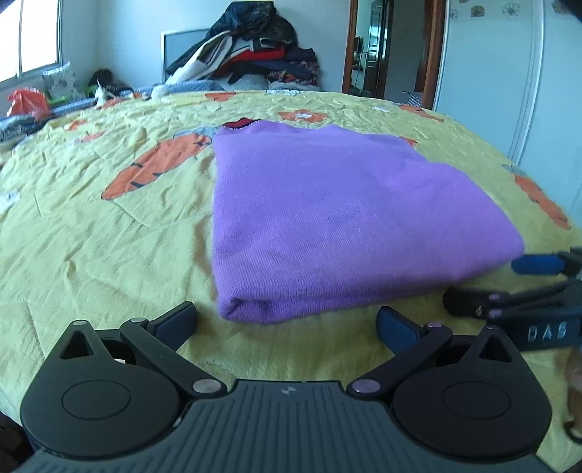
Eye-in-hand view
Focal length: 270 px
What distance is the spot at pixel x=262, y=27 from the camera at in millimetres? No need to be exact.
Approximately 1553 millimeters.

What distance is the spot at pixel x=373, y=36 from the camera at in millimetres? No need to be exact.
Approximately 3210 millimeters.

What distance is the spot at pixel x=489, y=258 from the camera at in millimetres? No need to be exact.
Approximately 161 millimeters.

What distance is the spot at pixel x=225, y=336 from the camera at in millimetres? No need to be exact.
Approximately 135 millimeters.

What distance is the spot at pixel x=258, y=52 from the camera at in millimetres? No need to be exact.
Approximately 1653 millimeters.

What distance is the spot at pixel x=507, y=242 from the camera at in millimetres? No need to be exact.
Approximately 162 millimeters.

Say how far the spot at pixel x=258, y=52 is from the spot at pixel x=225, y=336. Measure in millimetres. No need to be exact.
About 2122 millimeters apart.

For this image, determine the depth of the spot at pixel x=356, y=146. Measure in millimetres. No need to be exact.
275 millimeters or so.

